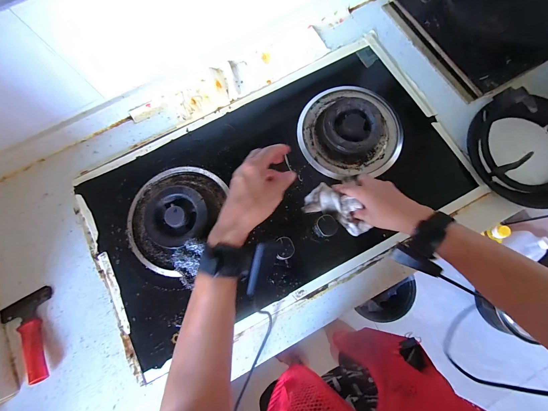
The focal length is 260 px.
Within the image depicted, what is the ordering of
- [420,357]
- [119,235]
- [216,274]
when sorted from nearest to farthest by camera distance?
[216,274] → [420,357] → [119,235]

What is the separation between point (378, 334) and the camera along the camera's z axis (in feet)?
1.594

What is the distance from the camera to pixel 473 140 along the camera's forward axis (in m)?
0.530

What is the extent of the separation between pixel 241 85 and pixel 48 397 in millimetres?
707

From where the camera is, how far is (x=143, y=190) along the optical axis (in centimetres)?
53.3

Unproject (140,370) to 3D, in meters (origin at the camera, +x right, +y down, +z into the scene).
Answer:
(-0.244, 0.300, 0.467)

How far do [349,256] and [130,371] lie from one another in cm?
45.3

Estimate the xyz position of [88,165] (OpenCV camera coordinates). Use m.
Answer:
(-0.411, -0.088, 0.568)

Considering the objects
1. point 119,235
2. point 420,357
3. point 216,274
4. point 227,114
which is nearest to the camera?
point 216,274

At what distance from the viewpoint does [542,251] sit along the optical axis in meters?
0.953

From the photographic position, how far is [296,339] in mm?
475

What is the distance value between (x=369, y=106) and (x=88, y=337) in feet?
2.323

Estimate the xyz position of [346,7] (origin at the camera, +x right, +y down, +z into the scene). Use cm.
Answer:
(17.4, -47.7, 61.8)

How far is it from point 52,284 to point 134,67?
47.1 cm

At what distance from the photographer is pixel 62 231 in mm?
537

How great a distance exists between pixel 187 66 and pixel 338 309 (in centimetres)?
61.1

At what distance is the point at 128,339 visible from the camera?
478mm

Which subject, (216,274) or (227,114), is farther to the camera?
(227,114)

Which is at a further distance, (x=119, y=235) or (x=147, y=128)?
(x=147, y=128)

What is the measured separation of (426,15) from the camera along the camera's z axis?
23.61 inches

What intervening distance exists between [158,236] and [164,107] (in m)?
0.305

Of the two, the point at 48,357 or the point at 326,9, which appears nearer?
the point at 48,357

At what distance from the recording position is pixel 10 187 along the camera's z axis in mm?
524
